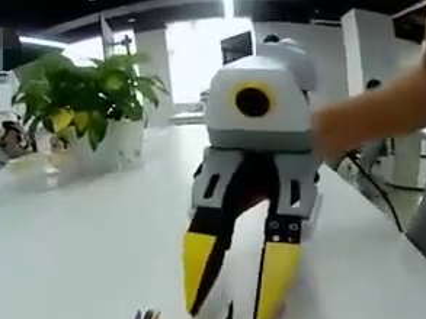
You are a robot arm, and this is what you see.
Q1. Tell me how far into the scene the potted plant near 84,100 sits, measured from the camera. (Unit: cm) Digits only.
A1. 66

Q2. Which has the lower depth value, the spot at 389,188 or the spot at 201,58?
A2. spot at 389,188

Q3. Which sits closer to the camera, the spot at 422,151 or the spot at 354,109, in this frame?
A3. spot at 354,109

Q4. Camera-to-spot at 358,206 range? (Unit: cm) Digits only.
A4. 44

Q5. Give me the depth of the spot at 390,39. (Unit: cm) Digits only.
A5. 423

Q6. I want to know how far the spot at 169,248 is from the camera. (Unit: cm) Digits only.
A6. 32

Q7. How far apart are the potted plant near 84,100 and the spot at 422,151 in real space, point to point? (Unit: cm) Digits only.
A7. 432

